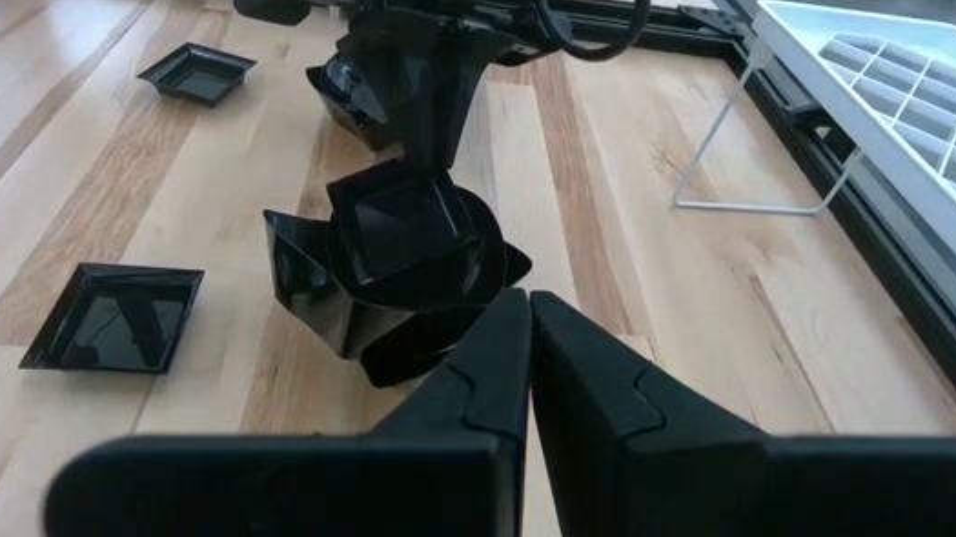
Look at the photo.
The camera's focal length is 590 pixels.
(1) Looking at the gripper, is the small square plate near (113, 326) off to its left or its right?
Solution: left
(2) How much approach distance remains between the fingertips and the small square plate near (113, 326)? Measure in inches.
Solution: 6.1
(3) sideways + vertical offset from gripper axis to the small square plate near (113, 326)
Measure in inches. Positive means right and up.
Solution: -7.4, -3.9
